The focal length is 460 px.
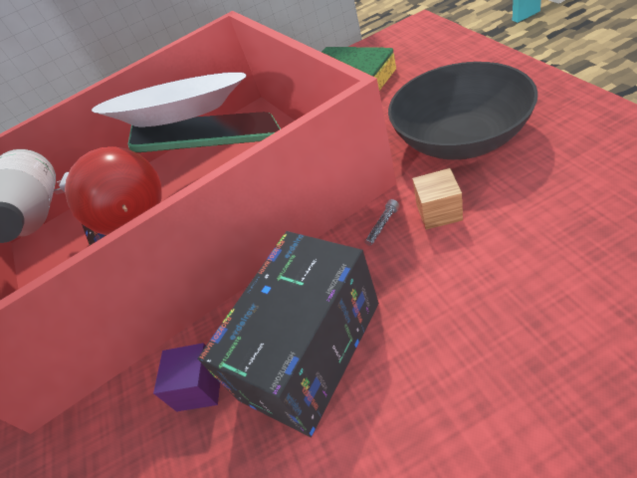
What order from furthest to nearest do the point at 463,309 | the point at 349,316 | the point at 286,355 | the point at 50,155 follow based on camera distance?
1. the point at 50,155
2. the point at 463,309
3. the point at 349,316
4. the point at 286,355

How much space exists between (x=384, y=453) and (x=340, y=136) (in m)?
0.25

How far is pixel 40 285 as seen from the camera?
1.049 feet

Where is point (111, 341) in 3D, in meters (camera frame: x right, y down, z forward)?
(-0.172, 0.085, 0.379)

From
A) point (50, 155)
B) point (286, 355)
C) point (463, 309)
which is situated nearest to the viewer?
point (286, 355)

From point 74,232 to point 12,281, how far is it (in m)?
0.09

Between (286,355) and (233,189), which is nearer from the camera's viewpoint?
(286,355)

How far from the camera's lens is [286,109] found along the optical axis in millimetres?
596

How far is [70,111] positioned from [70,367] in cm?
31.6

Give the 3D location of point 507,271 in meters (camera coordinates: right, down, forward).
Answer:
(0.152, 0.026, 0.367)

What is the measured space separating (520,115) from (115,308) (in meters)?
0.41

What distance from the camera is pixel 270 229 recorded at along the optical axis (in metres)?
0.41

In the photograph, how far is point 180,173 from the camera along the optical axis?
1.907 ft

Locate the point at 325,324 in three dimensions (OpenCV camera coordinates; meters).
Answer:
(0.005, 0.056, 0.302)

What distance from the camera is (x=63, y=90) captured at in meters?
0.83

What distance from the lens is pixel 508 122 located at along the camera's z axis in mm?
468

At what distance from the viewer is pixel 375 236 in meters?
0.42

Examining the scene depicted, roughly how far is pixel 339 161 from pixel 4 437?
374 mm

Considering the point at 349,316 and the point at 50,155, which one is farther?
the point at 50,155

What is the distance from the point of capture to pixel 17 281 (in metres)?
0.52

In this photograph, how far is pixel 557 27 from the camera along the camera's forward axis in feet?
6.02

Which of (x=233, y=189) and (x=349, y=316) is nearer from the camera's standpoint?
(x=349, y=316)

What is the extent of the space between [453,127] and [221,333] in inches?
13.29
